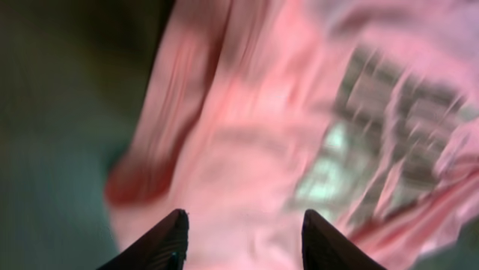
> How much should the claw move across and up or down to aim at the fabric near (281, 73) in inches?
1.2 in right / 1.3 in up
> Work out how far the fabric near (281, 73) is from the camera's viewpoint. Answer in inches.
about 7.3 in
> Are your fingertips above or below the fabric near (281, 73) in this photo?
below
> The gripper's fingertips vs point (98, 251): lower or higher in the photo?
higher
